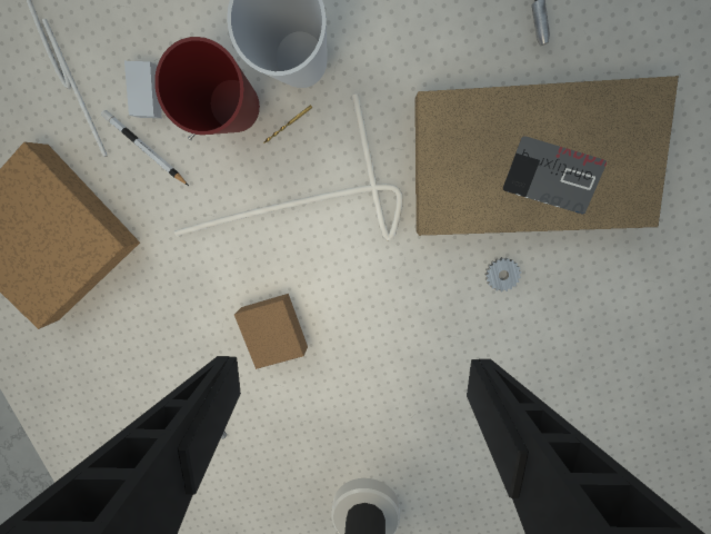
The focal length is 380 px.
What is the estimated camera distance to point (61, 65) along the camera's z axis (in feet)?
1.31

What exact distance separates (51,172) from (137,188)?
8.0cm

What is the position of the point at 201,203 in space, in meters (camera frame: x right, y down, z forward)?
(-0.175, -0.073, 0.427)

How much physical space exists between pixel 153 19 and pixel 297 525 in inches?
25.19

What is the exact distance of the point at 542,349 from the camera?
443 mm

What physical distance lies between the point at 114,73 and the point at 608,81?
0.49m

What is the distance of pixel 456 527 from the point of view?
19.96 inches

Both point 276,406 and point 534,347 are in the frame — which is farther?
point 276,406

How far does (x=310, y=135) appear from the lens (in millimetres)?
404

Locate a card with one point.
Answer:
(553, 175)

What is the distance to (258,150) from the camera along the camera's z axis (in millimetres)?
411

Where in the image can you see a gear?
(507,279)

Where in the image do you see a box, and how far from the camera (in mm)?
(557, 115), 357 mm

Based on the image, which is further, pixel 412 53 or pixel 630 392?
pixel 630 392

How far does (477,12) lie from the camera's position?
0.37 metres

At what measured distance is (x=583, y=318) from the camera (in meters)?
0.43

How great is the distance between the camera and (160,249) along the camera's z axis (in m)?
0.44

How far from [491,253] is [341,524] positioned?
1.304ft

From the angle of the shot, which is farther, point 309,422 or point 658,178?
point 309,422

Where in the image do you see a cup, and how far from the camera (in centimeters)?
[281,38], 37.8 centimeters

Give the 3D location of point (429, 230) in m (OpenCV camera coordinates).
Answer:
(0.076, -0.037, 0.388)
